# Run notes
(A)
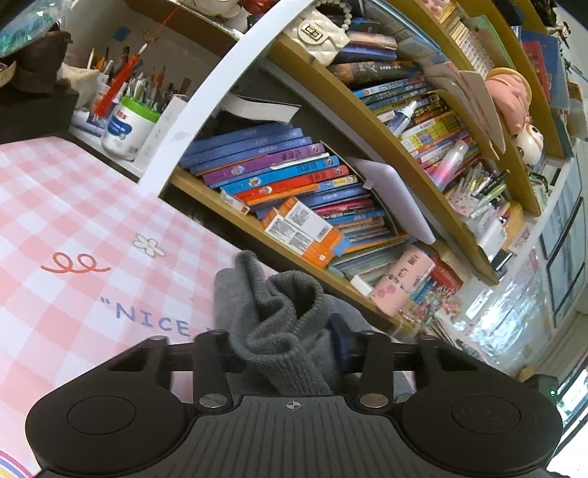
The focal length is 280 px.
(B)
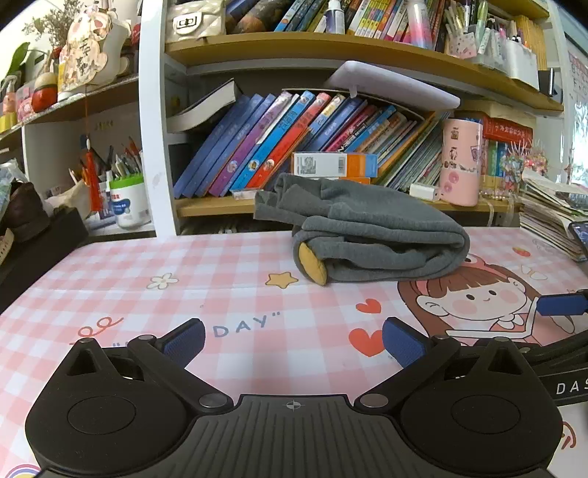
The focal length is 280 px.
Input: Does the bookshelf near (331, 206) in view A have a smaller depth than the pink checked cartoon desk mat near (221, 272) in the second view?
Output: No.
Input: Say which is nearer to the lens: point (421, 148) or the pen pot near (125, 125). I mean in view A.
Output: The pen pot near (125, 125).
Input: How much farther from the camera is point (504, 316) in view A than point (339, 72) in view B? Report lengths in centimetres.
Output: 104.1 cm.
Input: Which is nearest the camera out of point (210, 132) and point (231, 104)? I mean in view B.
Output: Point (231, 104).
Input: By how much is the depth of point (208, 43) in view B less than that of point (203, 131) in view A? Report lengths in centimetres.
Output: 12.8 cm.
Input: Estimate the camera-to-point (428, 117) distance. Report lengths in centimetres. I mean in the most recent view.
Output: 44.3 cm.
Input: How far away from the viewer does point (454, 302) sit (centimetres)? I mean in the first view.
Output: 75.2 cm.
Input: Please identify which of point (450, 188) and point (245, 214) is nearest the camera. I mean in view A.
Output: Point (245, 214).
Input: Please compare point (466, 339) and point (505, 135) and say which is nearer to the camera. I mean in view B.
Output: Point (466, 339).
